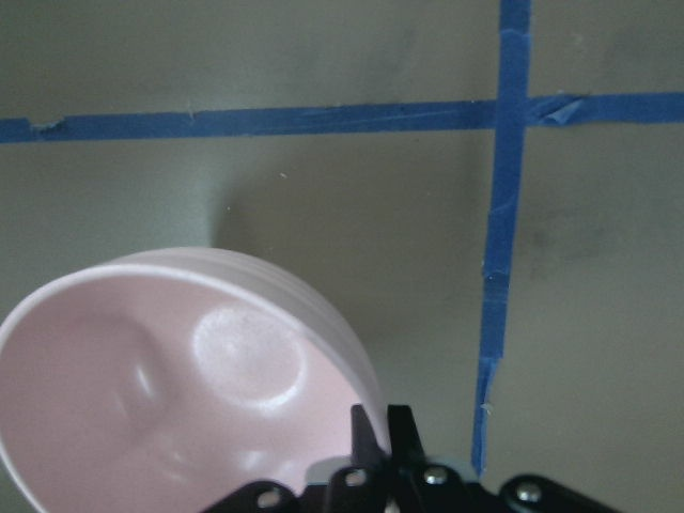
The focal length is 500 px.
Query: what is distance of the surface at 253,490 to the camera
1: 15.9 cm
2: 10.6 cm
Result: 2
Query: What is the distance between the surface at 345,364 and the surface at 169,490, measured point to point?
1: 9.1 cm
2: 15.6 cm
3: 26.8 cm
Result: 1
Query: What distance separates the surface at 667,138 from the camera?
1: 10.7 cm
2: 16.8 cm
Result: 2
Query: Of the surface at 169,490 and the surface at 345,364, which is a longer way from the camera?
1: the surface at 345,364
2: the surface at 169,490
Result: 2
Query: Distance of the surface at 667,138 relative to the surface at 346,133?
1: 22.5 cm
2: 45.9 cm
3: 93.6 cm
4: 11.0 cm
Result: 4
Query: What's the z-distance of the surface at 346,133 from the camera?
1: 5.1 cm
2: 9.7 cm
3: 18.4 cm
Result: 3
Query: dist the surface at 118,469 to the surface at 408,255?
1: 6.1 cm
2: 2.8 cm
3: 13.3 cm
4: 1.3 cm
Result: 3
